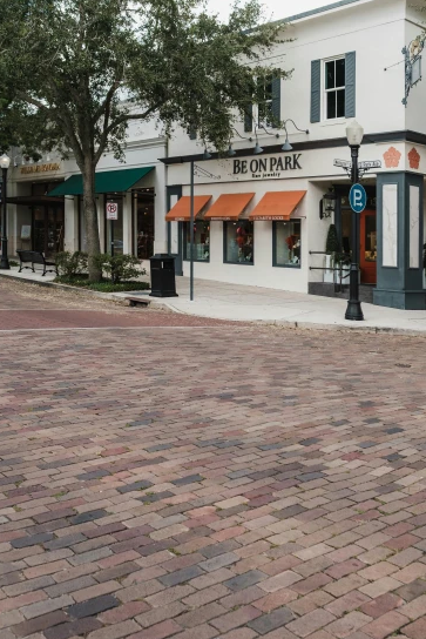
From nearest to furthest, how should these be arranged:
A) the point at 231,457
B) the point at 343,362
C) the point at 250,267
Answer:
the point at 231,457 < the point at 343,362 < the point at 250,267

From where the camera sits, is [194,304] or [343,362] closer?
[343,362]

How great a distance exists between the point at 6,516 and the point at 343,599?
1971 millimetres

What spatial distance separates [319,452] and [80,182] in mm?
26165

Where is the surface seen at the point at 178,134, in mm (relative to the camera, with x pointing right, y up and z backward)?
(-1225, 6664, -25644)

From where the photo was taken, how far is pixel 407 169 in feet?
61.6

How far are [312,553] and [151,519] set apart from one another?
0.95 metres

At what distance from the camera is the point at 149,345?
428 inches

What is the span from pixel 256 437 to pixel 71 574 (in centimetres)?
251

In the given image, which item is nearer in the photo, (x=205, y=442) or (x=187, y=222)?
(x=205, y=442)

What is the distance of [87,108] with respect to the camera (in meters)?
21.0

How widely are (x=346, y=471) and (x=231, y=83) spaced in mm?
17290

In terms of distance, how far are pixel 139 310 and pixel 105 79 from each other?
317 inches

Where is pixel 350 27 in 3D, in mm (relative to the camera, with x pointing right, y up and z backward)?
(3871, 8230, -19740)

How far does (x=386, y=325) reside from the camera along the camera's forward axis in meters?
15.2

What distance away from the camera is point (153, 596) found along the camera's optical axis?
330 centimetres

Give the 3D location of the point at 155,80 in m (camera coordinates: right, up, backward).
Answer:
(-1.49, 6.20, -18.43)

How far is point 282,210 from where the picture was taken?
21.0m

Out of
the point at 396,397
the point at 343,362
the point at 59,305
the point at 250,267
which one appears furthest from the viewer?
the point at 250,267

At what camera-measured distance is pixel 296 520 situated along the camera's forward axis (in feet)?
13.5

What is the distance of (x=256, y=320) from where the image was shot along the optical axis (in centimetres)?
1553

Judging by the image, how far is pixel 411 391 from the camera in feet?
25.8

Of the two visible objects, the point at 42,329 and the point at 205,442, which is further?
the point at 42,329
